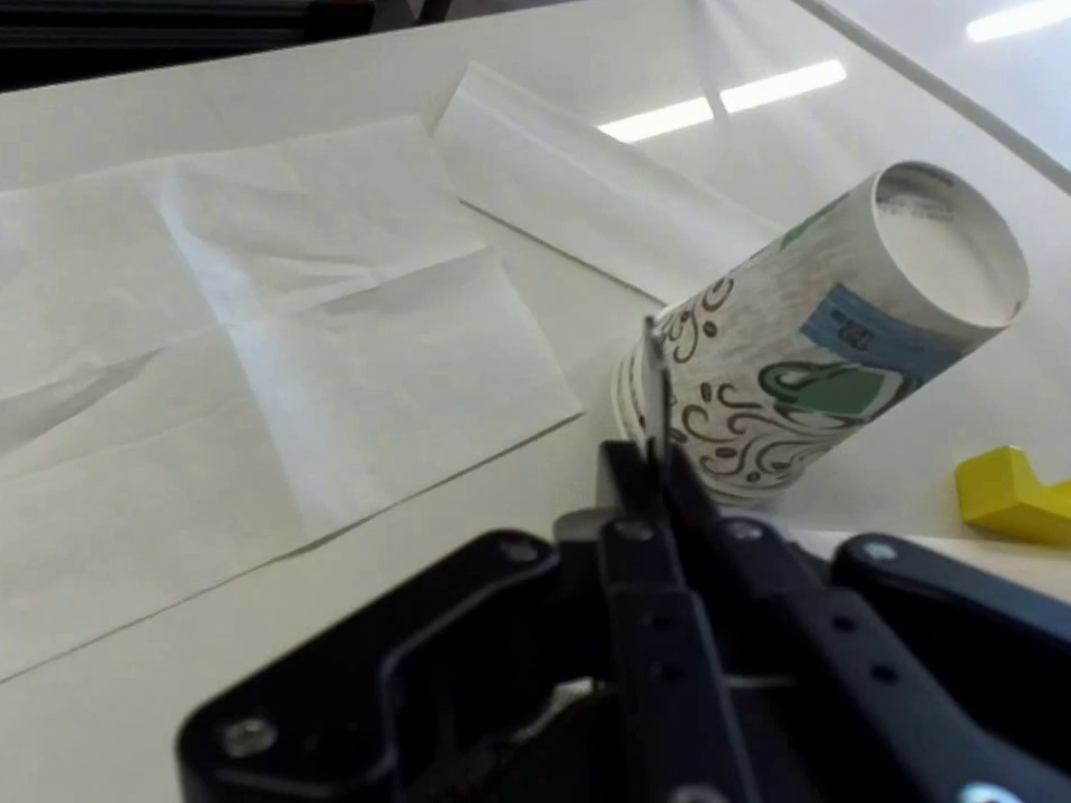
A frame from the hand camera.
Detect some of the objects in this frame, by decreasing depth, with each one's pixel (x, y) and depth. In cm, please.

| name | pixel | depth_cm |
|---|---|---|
| white paper napkin | [514, 156] | 37.4 |
| white paper cup | [831, 325] | 24.7 |

